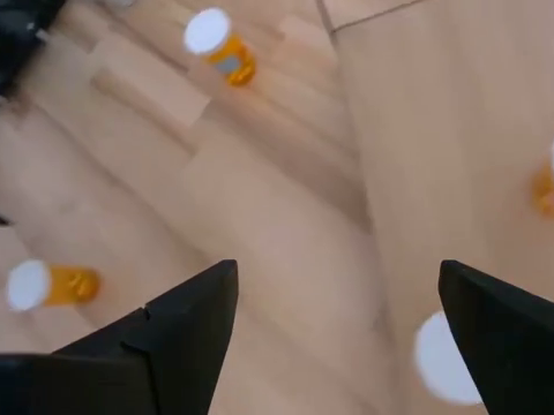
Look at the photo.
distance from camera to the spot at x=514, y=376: 7.1 cm
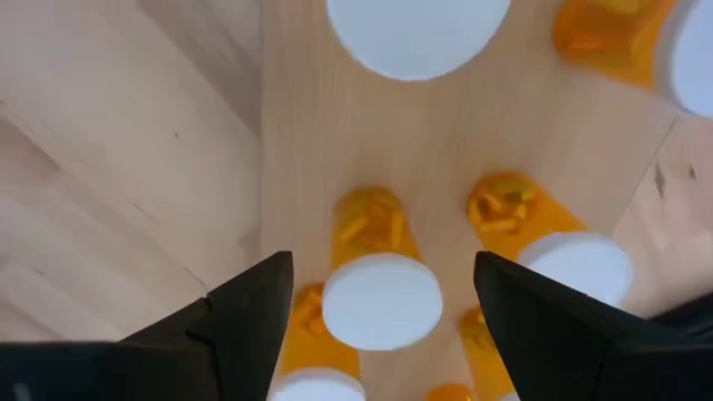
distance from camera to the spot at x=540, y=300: 7.5 cm
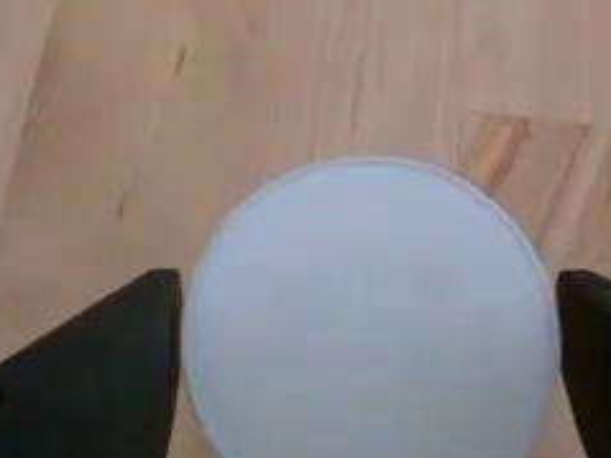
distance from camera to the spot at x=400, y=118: 17.3 cm
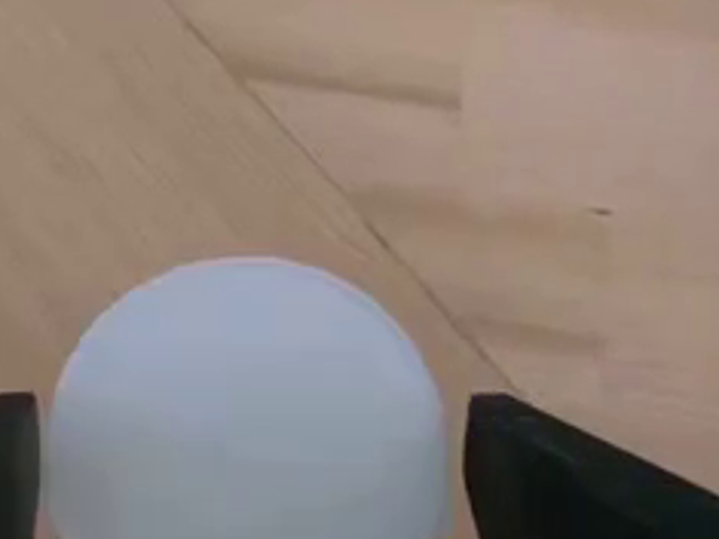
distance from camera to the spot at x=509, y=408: 10.5 cm
